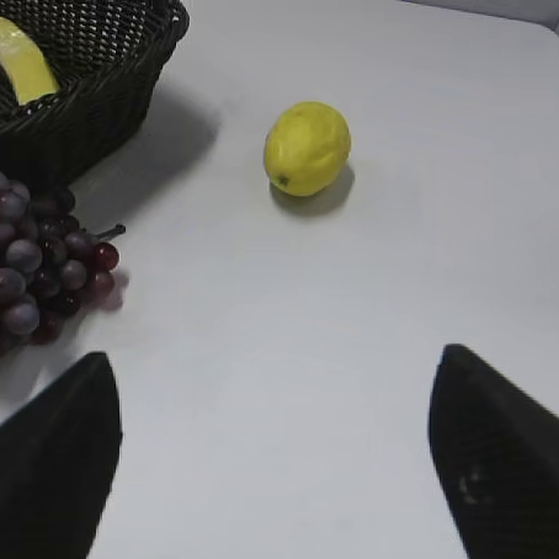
- the basket seen at (124, 76) alignment move from the gripper axis: left 9 centimeters, up 3 centimeters
- the basket seen at (124, 76) depth along approach from the fingertips: 30 centimeters
